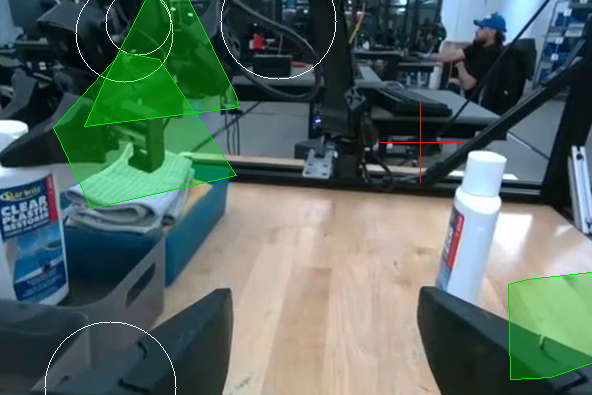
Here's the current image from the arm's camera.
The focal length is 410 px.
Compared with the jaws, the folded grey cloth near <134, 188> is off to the left.
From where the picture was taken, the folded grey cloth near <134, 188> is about 492 mm away.
